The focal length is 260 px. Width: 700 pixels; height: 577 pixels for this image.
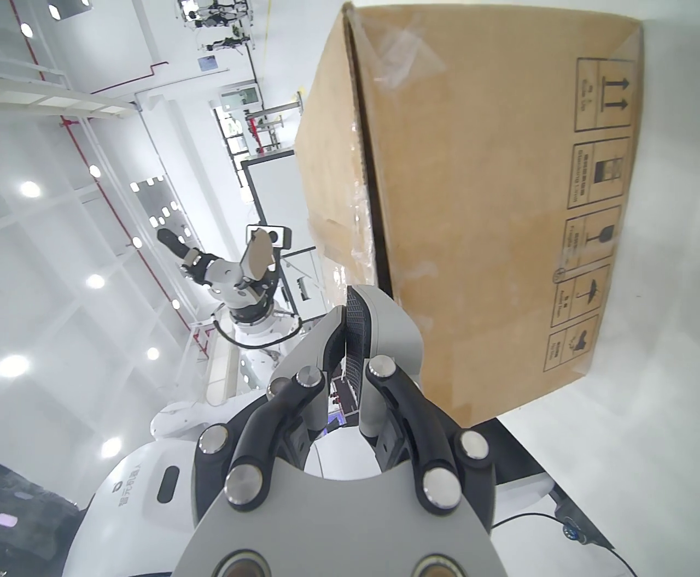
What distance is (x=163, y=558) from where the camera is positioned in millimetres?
338

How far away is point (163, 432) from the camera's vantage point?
1.859 feet

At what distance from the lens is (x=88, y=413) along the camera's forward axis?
142.79 inches

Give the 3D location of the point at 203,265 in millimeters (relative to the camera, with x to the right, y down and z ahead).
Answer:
(-195, -29, 347)

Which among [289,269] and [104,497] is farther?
[289,269]

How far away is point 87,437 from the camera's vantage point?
11.476ft

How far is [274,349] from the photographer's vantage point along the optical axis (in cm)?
46.3

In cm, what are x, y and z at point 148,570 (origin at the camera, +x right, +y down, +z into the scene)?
(-27.6, 38.0, 32.4)

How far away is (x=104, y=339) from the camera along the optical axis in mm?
4280

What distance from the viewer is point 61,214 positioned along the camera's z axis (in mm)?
4025

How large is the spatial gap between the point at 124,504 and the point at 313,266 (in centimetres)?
84.6

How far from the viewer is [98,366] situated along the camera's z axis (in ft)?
13.220

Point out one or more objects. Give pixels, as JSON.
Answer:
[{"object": "box", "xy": [482, 191]}]

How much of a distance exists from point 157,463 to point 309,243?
78.6 cm

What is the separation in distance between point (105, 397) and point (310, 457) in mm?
5320

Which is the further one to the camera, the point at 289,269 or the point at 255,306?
the point at 289,269

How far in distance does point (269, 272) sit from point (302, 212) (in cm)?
68.8

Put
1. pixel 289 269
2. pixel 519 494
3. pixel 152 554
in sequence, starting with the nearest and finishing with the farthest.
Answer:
pixel 152 554
pixel 519 494
pixel 289 269
